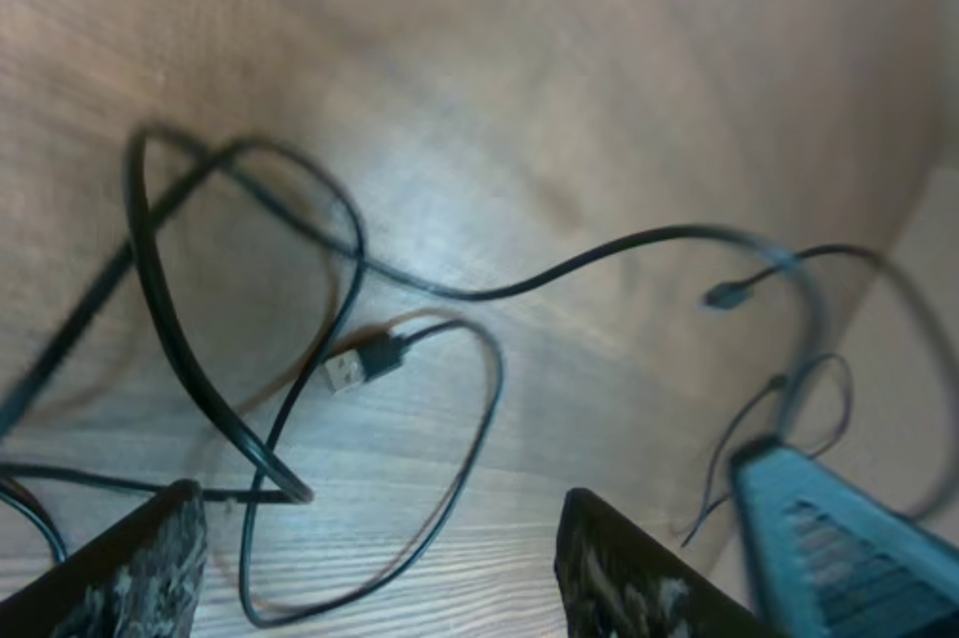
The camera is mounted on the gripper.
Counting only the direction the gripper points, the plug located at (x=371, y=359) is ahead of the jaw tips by 13.2 centimetres.
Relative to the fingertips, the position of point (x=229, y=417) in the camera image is higher.
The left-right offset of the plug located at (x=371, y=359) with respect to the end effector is 0.7 centimetres left.
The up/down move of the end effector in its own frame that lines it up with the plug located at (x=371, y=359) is 5.4 centimetres down.
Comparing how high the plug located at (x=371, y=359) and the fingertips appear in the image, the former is higher.
